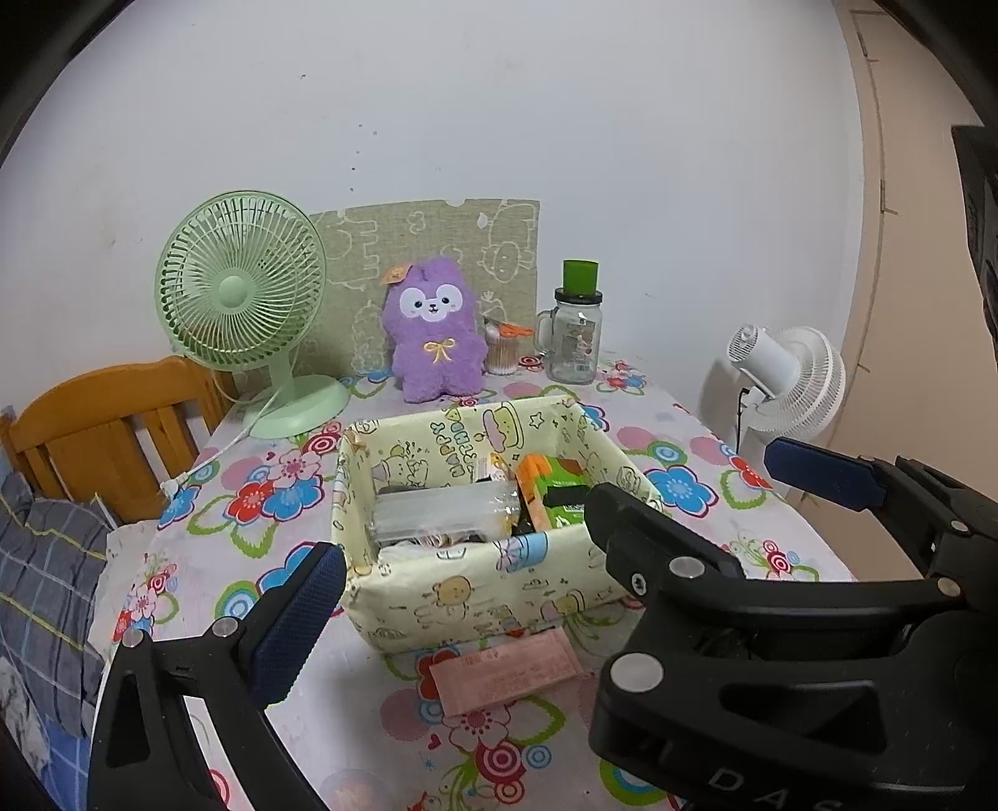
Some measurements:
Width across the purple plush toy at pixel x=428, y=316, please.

I'd put it at 4.6 inches.

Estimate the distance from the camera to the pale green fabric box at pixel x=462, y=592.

Roughly 7.4 inches from the viewpoint.

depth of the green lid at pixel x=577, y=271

Somewhere near 19.7 inches.

